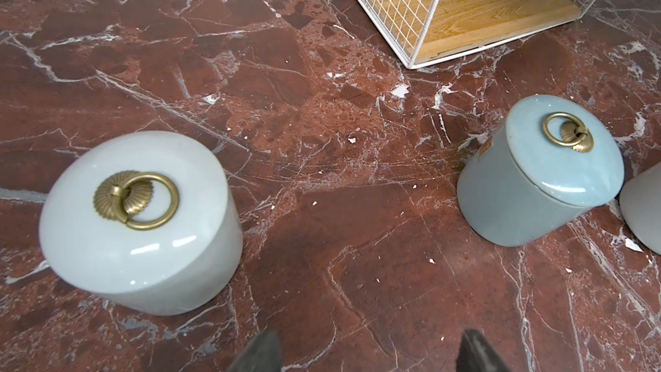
A gripper closing on the blue-grey canister at pixel (x=546, y=170) needs an opening of about 7.6 cm.
From the lens, the off-white lid at pixel (x=111, y=259) is about 13.1 cm away.
